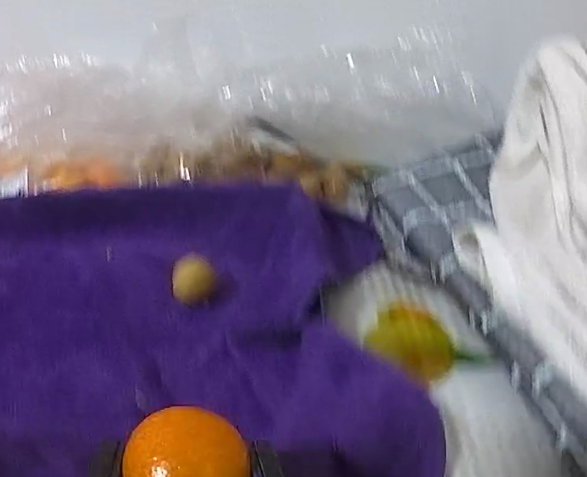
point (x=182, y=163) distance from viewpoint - 14.4 in
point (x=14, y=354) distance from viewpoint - 8.8 in
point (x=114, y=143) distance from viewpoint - 14.5 in
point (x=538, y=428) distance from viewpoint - 8.1 in
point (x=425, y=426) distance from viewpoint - 6.7 in
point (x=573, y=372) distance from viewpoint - 7.8 in
